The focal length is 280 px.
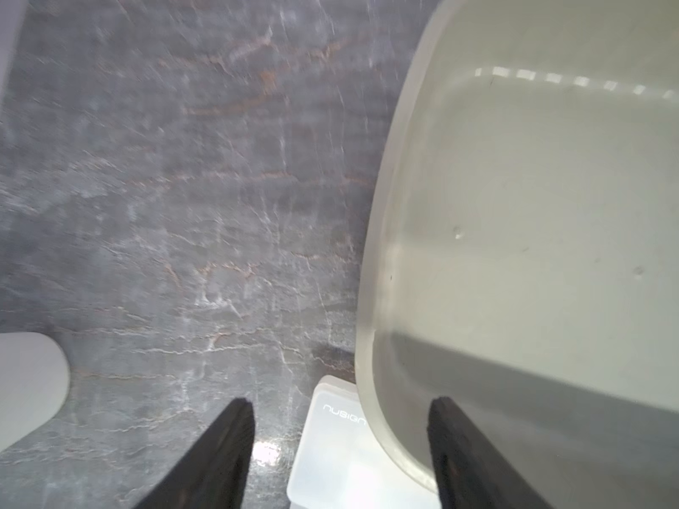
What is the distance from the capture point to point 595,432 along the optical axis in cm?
18.8

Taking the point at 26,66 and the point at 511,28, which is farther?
the point at 26,66

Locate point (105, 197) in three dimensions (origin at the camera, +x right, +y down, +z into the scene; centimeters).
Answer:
(-18.4, -4.2, 22.2)

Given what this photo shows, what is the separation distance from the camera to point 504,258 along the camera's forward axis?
19.6cm

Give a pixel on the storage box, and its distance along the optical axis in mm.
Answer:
[542, 185], 196 mm

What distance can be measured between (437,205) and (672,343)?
0.17m

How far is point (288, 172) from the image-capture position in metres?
0.21

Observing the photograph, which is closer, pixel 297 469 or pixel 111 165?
pixel 297 469

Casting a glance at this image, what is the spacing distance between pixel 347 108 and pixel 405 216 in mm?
87

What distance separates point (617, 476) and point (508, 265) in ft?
0.45

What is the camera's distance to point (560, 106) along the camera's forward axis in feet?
0.65

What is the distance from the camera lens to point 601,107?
7.70 inches

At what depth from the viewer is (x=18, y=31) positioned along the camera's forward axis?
23.4 cm

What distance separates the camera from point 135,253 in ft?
0.72

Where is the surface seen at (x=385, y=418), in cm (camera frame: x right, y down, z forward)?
(2.2, 7.4, 13.9)

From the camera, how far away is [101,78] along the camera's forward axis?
226 mm

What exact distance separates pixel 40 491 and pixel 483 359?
339 millimetres
